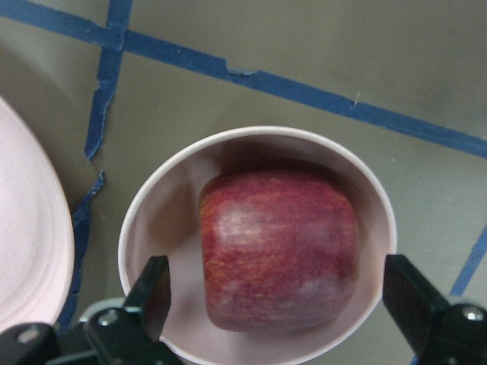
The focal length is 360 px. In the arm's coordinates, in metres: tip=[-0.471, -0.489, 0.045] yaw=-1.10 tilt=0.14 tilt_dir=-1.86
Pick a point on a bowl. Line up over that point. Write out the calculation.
Bowl: pixel (160, 226)
Where the gripper would land: (275, 267)
Gap right in the image ~ -0.052 m
Gap up in the image ~ 0.014 m
Image right, in the arm's axes = (cos(yaw), sin(yaw)) = (cos(-1.10), sin(-1.10)) = (0.454, -0.891)
Image up, in the arm's axes = (-sin(yaw), cos(yaw)) = (0.891, 0.454)
Move = gap right * image right + gap up * image up = -0.052 * (0.454, -0.891) + 0.014 * (0.891, 0.454) = (-0.011, 0.053) m
Target = tip + move = (-0.471, -0.489) + (-0.011, 0.053) = (-0.482, -0.436) m
Distance to move = sqrt((-0.011)**2 + 0.053**2) = 0.054 m
Lined up before moving (within 0.02 m)? 0.054 >= 0.02, so no
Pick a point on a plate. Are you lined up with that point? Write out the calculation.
Plate: pixel (36, 227)
Where the gripper would land: (275, 267)
Gap right in the image ~ -0.122 m
Gap up in the image ~ 0.007 m
Image right, in the arm's axes = (cos(yaw), sin(yaw)) = (cos(-1.10), sin(-1.10)) = (0.454, -0.891)
Image up, in the arm's axes = (-sin(yaw), cos(yaw)) = (0.891, 0.454)
Move = gap right * image right + gap up * image up = -0.122 * (0.454, -0.891) + 0.007 * (0.891, 0.454) = (-0.049, 0.112) m
Target = tip + move = (-0.471, -0.489) + (-0.049, 0.112) = (-0.520, -0.377) m
Distance to move = sqrt((-0.049)**2 + 0.112**2) = 0.122 m
Lined up (within 0.02 m)? 0.122 >= 0.02, so no
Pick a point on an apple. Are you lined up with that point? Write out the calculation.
Apple: pixel (279, 228)
Where the gripper would land: (275, 267)
Gap right in the image ~ -0.001 m
Gap up in the image ~ 0.027 m
Image right, in the arm's axes = (cos(yaw), sin(yaw)) = (cos(-1.10), sin(-1.10)) = (0.454, -0.891)
Image up, in the arm's axes = (-sin(yaw), cos(yaw)) = (0.891, 0.454)
Move = gap right * image right + gap up * image up = -0.001 * (0.454, -0.891) + 0.027 * (0.891, 0.454) = (0.024, 0.013) m
Target = tip + move = (-0.471, -0.489) + (0.024, 0.013) = (-0.447, -0.476) m
Distance to move = sqrt(0.024**2 + 0.013**2) = 0.027 m
Lined up (within 0.02 m)? 0.027 >= 0.02, so no
